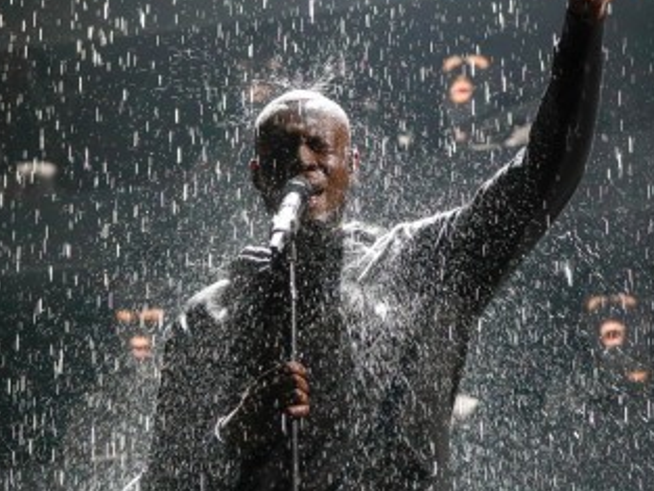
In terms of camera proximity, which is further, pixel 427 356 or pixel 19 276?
pixel 19 276

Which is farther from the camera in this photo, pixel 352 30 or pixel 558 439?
pixel 352 30

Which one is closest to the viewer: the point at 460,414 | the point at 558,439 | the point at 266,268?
the point at 266,268

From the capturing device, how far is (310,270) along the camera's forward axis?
3.24 m

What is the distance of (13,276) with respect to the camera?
10.7 metres

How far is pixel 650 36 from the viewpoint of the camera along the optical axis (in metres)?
10.4

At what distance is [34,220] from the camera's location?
1056 centimetres

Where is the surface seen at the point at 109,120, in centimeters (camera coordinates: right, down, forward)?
(-145, -84, 1114)

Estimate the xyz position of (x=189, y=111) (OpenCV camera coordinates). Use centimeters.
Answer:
(-92, -89, 1115)

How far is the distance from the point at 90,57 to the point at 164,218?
5.39 feet

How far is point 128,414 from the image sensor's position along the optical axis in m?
10.1

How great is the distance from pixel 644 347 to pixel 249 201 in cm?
218

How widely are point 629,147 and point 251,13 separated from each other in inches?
99.3

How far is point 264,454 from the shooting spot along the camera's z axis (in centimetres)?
307

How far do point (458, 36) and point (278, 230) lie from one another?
752cm

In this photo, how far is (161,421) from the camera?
131 inches

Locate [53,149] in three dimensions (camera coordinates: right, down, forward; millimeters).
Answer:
(-1831, -641, 11120)

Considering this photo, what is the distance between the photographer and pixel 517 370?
8.69 m

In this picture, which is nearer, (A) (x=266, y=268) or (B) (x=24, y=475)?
(A) (x=266, y=268)

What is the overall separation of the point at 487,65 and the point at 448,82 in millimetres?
336

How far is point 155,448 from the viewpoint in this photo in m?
3.31

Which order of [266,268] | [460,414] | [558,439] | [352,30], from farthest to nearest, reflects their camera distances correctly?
[352,30] > [558,439] > [460,414] > [266,268]

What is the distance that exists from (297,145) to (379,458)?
666 millimetres
